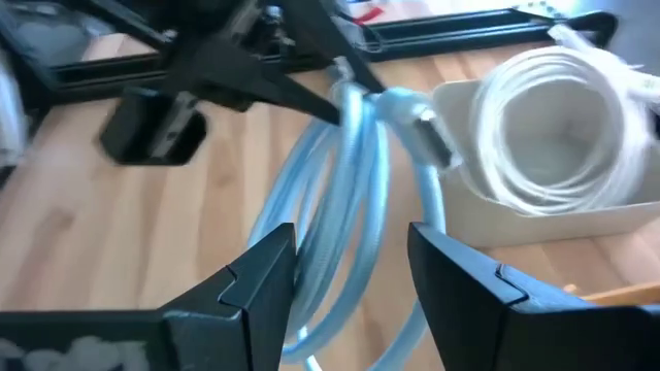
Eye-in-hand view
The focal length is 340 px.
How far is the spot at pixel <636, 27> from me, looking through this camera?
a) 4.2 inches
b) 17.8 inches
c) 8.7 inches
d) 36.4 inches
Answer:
b)
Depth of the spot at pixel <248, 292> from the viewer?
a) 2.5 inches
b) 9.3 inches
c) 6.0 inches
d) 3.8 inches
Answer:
a)
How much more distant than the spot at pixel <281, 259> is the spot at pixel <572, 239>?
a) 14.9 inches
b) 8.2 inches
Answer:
b)
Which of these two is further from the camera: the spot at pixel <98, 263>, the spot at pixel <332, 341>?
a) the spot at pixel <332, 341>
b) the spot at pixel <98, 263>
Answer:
b)
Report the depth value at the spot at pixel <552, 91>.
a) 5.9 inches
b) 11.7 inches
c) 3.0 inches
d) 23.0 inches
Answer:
b)
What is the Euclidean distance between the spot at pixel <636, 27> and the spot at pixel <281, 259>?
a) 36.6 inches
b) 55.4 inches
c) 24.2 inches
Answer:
c)
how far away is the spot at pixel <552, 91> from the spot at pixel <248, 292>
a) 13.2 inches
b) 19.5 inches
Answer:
a)
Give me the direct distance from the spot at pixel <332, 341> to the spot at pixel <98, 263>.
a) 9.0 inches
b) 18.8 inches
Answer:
a)
